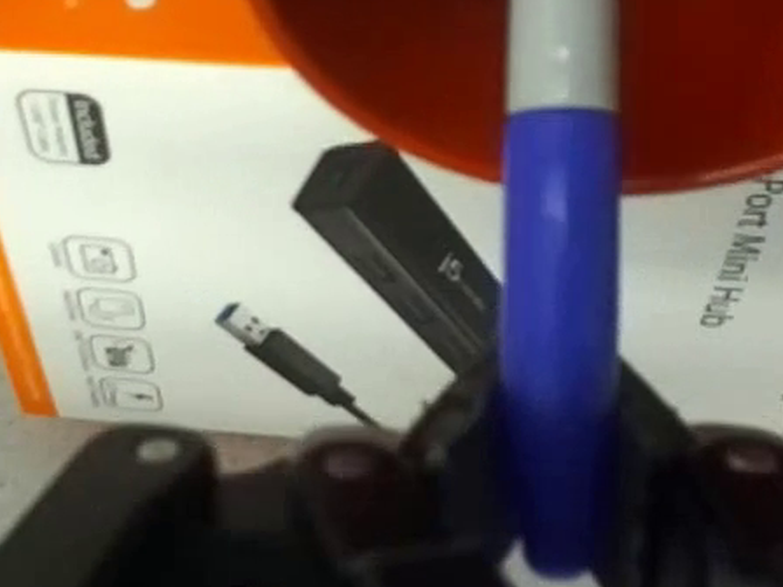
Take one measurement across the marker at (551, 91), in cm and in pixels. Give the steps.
Real size ~ 1.3 cm
Edges: (505, 91), (616, 93)
Size in the image = sqrt((616 - 505)**2 + (93 - 91)**2) = 111 px
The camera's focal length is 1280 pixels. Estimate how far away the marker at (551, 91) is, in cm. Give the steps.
Depth = focal length * real size / size in the image = 1280 * 1.3 / 111 = 15.0 cm
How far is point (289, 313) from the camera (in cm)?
27.2
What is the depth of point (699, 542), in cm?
12.7
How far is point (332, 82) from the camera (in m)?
0.16
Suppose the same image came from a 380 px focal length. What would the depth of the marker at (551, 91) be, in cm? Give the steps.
Depth = focal length * real size / size in the image = 380 * 1.3 / 111 = 4.5 cm
